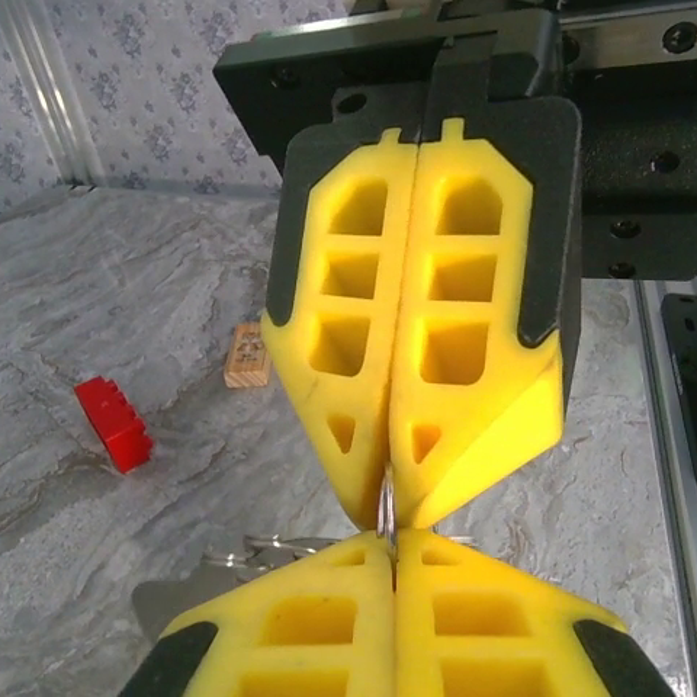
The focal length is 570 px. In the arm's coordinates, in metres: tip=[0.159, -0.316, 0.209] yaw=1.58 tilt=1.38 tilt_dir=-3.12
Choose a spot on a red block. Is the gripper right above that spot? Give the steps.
Red block: pixel (119, 427)
Spot straight below the gripper: (391, 563)
Gap right in the image: about -0.172 m
Gap up in the image: about 0.195 m
Image right, in the arm's axes = (cos(yaw), sin(yaw)) = (cos(1.58), sin(1.58)) = (-0.009, 1.000)
Image up, in the arm's axes = (-sin(yaw), cos(yaw)) = (-1.000, -0.009)
Move = gap right * image right + gap up * image up = -0.172 * (-0.009, 1.000) + 0.195 * (-1.000, -0.009) = (-0.193, -0.174) m
Target = tip + move = (0.159, -0.316) + (-0.193, -0.174) = (-0.034, -0.490) m
Distance to move = sqrt((-0.193)^2 + (-0.174)^2) = 0.260 m
Lined up (within 0.02 m)? 0.260 >= 0.02, so no
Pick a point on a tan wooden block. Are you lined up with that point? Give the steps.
Tan wooden block: pixel (249, 359)
Spot straight below the gripper: (391, 563)
Gap right in the image: about -0.111 m
Gap up in the image: about 0.278 m
Image right, in the arm's axes = (cos(yaw), sin(yaw)) = (cos(1.58), sin(1.58)) = (-0.009, 1.000)
Image up, in the arm's axes = (-sin(yaw), cos(yaw)) = (-1.000, -0.009)
Move = gap right * image right + gap up * image up = -0.111 * (-0.009, 1.000) + 0.278 * (-1.000, -0.009) = (-0.277, -0.114) m
Target = tip + move = (0.159, -0.316) + (-0.277, -0.114) = (-0.118, -0.430) m
Distance to move = sqrt((-0.277)^2 + (-0.114)^2) = 0.300 m
Lined up (within 0.02 m)? 0.300 >= 0.02, so no
